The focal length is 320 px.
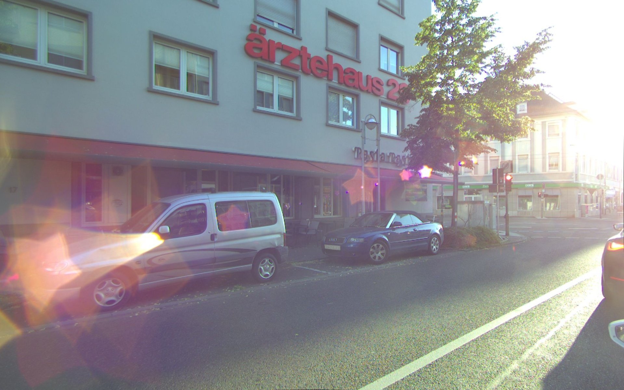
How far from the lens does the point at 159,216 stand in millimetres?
5191

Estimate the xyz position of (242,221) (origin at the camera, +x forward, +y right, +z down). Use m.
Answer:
(6.29, -1.42, 0.46)

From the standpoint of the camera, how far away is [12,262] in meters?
7.43

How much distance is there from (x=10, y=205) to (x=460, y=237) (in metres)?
12.9

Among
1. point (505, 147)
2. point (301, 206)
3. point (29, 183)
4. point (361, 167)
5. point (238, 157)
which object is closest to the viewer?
point (29, 183)

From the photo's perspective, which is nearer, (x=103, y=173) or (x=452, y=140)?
(x=103, y=173)

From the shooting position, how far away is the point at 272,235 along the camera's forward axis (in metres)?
6.50

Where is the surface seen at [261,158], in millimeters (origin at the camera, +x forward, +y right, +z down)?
(10821, -1798, -1279)

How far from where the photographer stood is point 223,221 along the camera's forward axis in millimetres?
6929

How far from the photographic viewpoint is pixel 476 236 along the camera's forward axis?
1179cm

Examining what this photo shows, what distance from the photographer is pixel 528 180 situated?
3726cm

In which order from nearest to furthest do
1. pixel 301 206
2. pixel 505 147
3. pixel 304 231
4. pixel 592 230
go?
pixel 304 231
pixel 301 206
pixel 592 230
pixel 505 147

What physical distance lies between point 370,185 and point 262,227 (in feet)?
43.5

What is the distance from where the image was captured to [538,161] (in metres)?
36.9

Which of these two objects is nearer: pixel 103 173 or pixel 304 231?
pixel 103 173

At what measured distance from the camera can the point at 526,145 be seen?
37.4m

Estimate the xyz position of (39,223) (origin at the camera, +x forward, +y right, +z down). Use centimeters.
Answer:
(770, -661, 61)

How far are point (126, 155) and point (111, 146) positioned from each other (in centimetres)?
118

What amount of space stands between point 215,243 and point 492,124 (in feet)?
33.7

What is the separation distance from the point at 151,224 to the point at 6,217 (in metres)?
5.04

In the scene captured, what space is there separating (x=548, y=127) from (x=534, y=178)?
18.8 feet

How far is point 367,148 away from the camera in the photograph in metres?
15.0

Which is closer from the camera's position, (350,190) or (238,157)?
(238,157)
